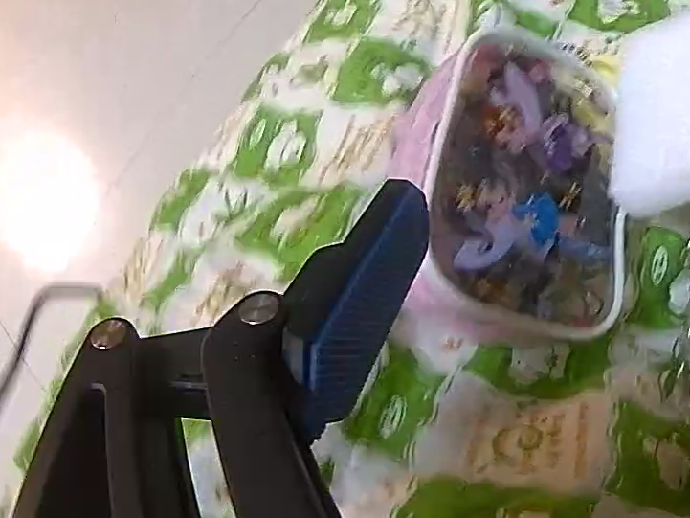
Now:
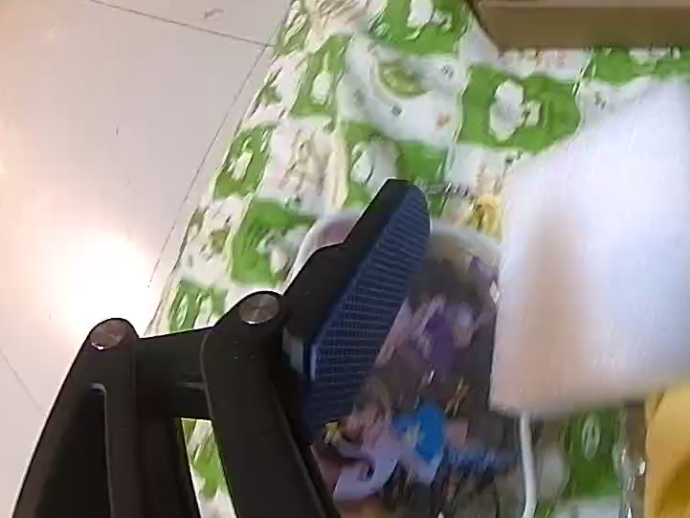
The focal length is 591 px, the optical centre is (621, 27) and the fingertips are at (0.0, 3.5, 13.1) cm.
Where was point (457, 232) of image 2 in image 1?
[582, 68]
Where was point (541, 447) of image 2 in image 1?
[627, 258]
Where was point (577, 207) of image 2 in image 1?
out of view
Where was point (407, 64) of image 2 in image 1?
out of view
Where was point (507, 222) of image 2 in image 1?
[624, 63]
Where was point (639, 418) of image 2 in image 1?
out of view
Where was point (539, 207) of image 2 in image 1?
[666, 48]
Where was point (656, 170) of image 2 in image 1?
out of view
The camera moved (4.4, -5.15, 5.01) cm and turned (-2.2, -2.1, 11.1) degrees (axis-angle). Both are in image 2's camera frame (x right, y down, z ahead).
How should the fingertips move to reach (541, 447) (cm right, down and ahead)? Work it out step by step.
In image 1: (627, 258)
Lens distortion: too large to triangulate
Depth ~ 14.0 cm
Right of the camera ~ -2.4 cm
Down from the camera ~ 12.3 cm
Offset = (right, down, depth) - fingertips = (-2.4, 12.3, 14.0) - (0.0, 3.5, 13.1) = (-2.4, 8.8, 0.9) cm
Between the fingers? no
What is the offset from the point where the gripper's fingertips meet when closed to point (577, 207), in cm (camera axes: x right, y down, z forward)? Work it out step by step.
In image 1: out of view, so can't triangulate
Depth ~ 14.2 cm
Right of the camera ~ -1.1 cm
Down from the camera ~ 4.5 cm
Offset = (right, down, depth) - fingertips = (-1.1, 4.5, 14.2) - (0.0, 3.5, 13.1) = (-1.1, 1.0, 1.1) cm
Between the fingers? maybe
